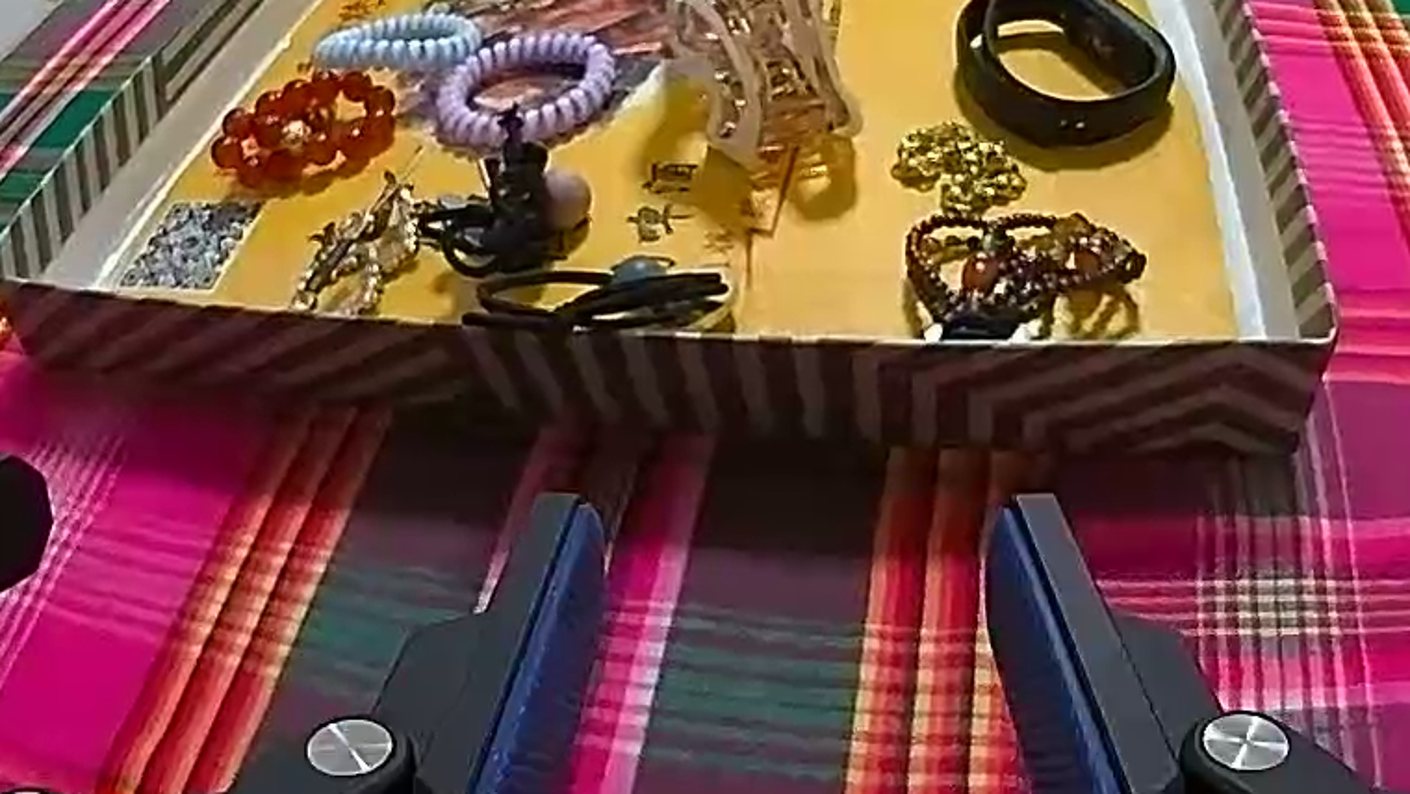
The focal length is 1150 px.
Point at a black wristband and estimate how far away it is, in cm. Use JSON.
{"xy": [1067, 4], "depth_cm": 32.9}
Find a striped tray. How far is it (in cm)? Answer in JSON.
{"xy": [891, 390], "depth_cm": 21.8}
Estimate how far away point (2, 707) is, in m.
0.191
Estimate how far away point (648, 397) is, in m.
0.230
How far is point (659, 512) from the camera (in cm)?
22.7
